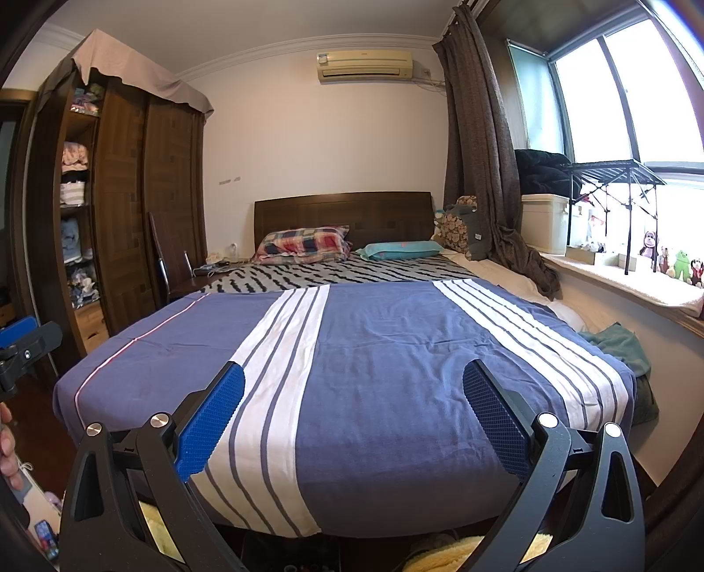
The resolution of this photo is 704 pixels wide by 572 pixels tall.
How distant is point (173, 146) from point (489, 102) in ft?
7.558

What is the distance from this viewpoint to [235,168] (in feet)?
6.830

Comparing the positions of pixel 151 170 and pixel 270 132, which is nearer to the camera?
pixel 151 170

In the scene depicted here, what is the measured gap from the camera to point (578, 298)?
846mm

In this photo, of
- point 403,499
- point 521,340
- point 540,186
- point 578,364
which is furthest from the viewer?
point 540,186

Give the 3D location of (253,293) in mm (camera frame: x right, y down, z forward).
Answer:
(-431, 17, 1142)

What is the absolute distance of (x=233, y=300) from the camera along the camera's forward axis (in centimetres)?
103.9

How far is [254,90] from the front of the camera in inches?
73.98

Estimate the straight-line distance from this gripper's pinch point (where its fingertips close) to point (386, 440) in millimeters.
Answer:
276

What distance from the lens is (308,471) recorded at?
31.1cm

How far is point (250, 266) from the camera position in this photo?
1.789 m

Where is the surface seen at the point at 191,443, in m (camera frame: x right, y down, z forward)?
(-0.051, 0.049, 0.065)

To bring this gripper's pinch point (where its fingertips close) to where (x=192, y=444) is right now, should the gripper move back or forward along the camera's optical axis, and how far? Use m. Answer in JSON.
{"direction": "back", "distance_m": 0.063}

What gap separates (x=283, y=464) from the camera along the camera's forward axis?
0.316 meters

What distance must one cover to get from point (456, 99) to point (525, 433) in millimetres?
2326

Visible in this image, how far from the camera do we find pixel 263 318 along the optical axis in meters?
0.828

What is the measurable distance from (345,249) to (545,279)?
127.9 cm

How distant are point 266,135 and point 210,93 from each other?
879mm

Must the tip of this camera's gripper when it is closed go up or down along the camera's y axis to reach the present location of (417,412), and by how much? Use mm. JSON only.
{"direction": "down", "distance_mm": 151}

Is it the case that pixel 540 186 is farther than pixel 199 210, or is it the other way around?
pixel 199 210

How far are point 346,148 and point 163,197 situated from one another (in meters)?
1.520

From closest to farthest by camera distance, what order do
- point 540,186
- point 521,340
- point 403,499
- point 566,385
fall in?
point 403,499, point 566,385, point 521,340, point 540,186

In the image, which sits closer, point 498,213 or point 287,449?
point 287,449

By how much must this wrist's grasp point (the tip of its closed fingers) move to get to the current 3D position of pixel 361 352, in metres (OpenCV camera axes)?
(0.022, 0.100, 0.453)

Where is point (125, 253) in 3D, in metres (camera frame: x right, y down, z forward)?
(-1.444, -0.232, 1.279)

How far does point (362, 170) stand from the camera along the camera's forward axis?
2077 millimetres

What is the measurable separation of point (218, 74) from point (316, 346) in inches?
111.90
